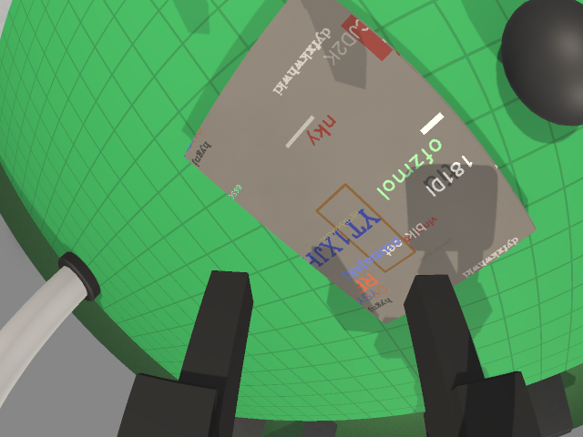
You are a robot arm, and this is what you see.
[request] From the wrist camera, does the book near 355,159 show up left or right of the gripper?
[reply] right
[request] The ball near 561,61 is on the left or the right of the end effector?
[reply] right
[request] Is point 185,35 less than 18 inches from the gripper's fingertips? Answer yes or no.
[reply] yes
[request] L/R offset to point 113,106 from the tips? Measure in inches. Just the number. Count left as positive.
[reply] 7.1
